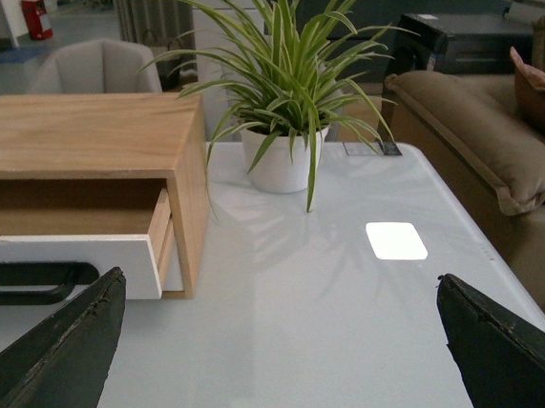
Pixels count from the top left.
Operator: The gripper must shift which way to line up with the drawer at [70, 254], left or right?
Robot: left
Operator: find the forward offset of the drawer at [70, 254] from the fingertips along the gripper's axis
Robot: 20.0cm
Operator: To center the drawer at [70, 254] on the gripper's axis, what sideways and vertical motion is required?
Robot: 17.4cm left / 14.8cm down
